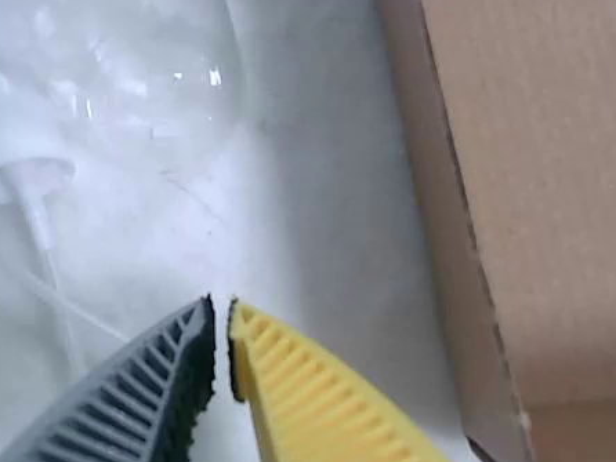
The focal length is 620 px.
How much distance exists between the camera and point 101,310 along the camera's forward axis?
0.145 meters

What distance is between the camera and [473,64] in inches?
5.98

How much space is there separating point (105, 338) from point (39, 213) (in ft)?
0.114

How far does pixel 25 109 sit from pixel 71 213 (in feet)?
0.088

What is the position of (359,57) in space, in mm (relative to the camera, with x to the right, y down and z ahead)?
(13, -43, 154)

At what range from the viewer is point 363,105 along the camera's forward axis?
152mm

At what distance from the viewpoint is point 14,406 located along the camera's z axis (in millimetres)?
142

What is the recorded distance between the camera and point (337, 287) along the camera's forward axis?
14.6 centimetres

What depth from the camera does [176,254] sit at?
147mm

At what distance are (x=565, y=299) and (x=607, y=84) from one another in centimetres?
5.2

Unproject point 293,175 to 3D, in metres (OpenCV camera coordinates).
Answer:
(-0.003, -0.013, 0.150)

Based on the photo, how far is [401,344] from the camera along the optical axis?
14.4cm

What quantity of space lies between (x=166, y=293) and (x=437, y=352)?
0.063 meters

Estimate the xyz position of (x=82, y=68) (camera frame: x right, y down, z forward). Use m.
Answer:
(-0.058, -0.042, 0.154)

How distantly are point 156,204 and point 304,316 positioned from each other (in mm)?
45

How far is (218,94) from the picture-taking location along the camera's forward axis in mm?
153

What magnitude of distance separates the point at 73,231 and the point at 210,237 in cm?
3.4

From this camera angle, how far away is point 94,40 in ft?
0.509
